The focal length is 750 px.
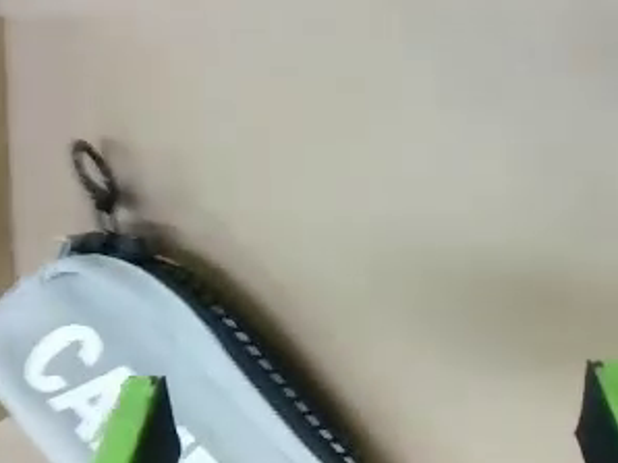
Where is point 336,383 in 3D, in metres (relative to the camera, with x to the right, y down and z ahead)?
(0.012, 0.068, 0.327)

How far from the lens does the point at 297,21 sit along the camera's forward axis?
307 millimetres

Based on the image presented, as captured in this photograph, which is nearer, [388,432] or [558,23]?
[558,23]

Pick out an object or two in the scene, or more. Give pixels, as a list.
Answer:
- grey-blue pouch (179, 459)

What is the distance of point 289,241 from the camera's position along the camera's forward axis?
1.073 ft

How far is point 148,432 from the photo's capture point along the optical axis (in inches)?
4.95

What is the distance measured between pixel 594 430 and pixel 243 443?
0.209 m

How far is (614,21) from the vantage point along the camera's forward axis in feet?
0.812

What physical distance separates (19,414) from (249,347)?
10.8 centimetres

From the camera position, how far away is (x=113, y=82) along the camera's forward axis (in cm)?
36.1

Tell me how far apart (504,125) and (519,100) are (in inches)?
0.44

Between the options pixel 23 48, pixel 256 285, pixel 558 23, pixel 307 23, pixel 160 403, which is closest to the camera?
pixel 160 403

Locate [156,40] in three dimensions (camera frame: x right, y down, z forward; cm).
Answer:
(-7.4, -9.1, 34.4)

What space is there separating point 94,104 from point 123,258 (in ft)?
0.302

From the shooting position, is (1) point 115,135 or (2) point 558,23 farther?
(1) point 115,135

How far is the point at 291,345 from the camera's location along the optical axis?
0.335 m

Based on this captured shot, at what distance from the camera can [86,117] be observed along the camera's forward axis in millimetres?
374

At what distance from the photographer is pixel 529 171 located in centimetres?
27.2
